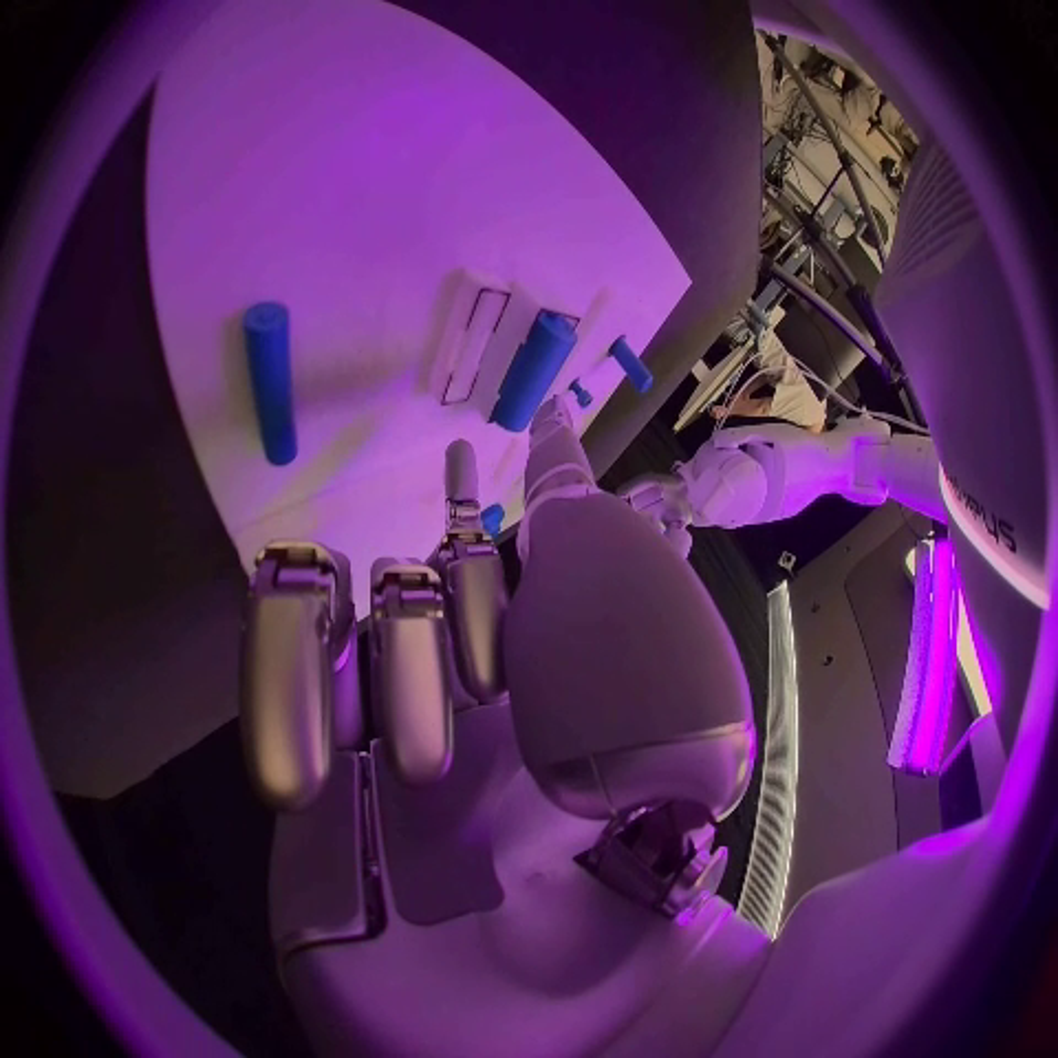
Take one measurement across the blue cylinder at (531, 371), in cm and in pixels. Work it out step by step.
Actual size: about 2.2 cm
Endpoints: (514, 361), (552, 383)
Size in the image = sqrt((552 - 514)^2 + (383 - 361)^2) = 44 px
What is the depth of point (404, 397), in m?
0.137
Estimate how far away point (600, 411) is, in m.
0.381
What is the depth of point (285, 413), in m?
0.080
